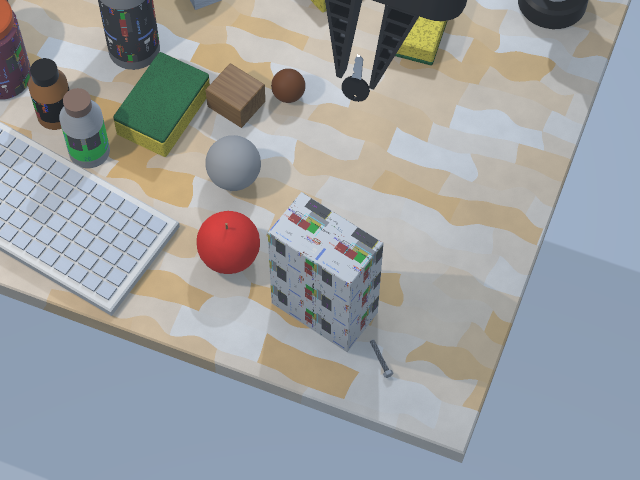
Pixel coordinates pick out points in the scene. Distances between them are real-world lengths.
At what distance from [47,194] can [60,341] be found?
0.691 meters

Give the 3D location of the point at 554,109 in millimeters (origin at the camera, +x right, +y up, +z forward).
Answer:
(273, 152, 1793)

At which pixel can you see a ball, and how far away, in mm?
(288, 85), 1764 mm

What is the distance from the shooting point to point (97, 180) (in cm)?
173.0

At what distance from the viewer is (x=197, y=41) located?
1.837 m

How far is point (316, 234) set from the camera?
60.21 inches

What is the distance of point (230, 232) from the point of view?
5.390 feet

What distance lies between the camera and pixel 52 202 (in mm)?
1713

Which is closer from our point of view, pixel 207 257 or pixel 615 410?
pixel 207 257

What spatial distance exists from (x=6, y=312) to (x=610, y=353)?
3.069 ft

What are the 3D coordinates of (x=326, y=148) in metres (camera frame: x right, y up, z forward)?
(0.007, 0.105, 1.767)

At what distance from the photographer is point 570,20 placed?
6.012 feet

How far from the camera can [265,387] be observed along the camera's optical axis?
164.6 cm

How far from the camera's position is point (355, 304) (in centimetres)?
156.3

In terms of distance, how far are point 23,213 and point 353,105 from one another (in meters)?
0.399

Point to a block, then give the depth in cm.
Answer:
(235,95), 175.6 cm

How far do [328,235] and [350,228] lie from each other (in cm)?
2.3

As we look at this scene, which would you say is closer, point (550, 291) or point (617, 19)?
point (617, 19)

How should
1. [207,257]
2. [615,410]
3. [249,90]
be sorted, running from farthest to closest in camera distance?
[615,410], [249,90], [207,257]
